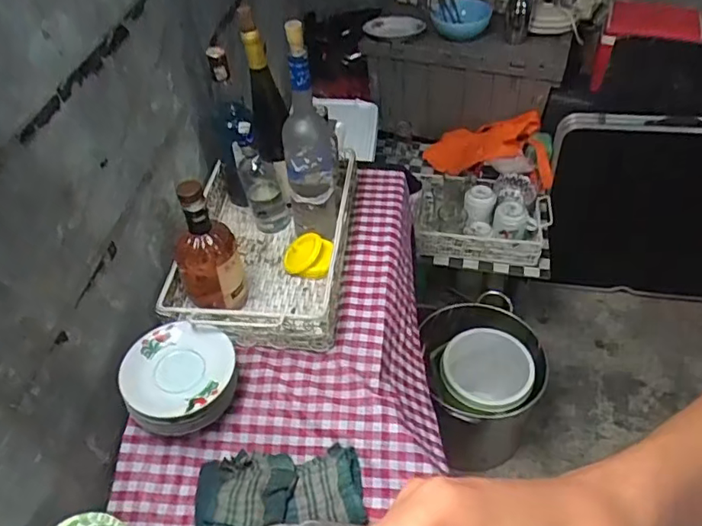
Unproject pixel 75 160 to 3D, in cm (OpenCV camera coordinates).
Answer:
(-31.2, -11.7, 63.2)

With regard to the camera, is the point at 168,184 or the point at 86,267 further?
the point at 168,184

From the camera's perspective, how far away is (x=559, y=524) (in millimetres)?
202

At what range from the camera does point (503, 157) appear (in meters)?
1.603

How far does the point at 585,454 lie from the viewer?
59.61 inches

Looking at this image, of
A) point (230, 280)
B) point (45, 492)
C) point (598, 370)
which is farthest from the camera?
point (598, 370)

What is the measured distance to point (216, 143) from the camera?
3.324ft

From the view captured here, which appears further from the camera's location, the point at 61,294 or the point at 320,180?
the point at 320,180

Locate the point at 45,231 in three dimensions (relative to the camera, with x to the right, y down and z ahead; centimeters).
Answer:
(-32.8, -3.4, 59.8)

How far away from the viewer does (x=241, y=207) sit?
104.7 cm

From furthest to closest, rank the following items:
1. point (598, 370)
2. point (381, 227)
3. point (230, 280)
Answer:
point (598, 370)
point (381, 227)
point (230, 280)

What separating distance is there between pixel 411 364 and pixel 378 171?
15.61 inches

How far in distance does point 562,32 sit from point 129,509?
5.461 ft

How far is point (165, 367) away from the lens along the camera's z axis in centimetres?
74.9

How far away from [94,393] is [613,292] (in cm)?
170.2

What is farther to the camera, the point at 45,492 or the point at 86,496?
the point at 86,496

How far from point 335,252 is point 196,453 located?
353mm

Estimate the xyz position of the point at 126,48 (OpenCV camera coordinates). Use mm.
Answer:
(-291, -278, 721)

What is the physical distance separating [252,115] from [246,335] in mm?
371

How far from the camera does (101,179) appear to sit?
2.263ft

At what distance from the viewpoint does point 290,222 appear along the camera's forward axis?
3.343 feet

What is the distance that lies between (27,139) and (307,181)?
0.412 m

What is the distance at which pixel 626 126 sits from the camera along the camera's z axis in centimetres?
156.3
